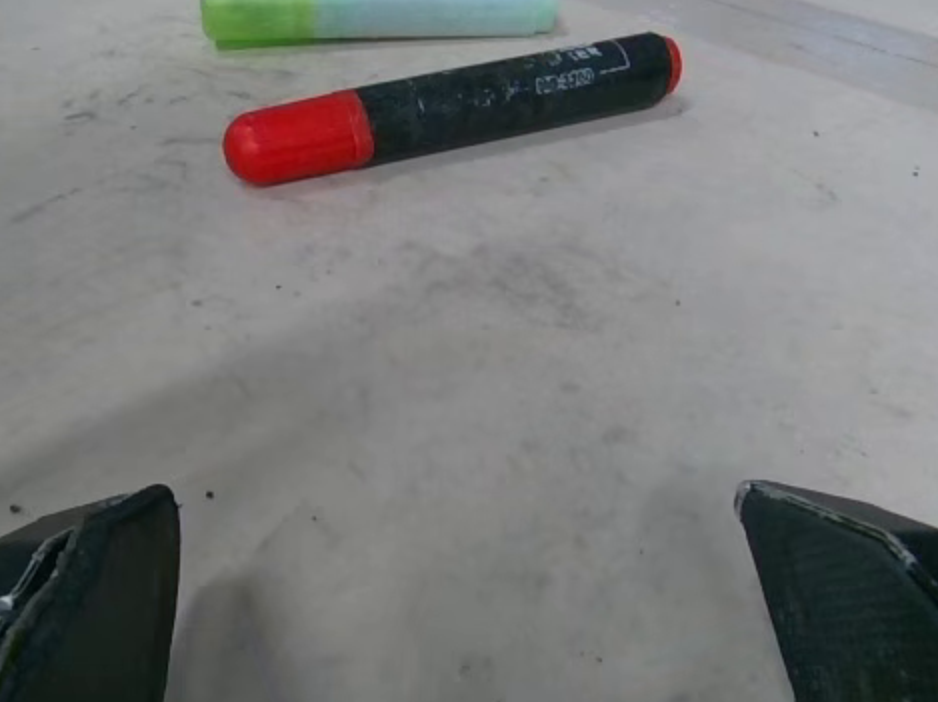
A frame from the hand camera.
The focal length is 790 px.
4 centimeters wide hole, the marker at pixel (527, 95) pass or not Yes
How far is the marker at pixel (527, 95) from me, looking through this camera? Approximately 19.0 centimeters
